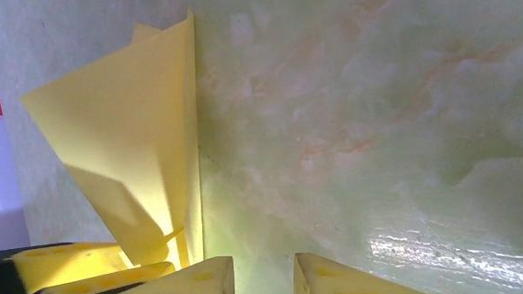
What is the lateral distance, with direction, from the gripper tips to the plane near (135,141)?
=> Just about 6 centimetres left.
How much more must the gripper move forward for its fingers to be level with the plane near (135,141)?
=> That'd be 9 centimetres.
